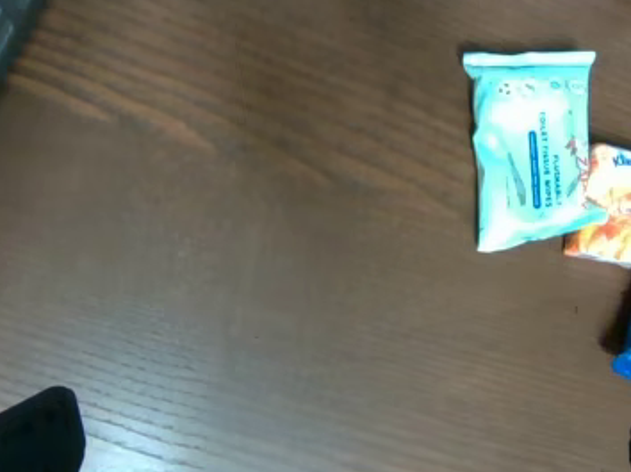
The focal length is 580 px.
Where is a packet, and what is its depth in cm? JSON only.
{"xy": [530, 93], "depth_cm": 36.8}
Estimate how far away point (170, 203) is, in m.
0.34
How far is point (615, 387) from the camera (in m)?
0.40
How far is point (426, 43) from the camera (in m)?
0.38
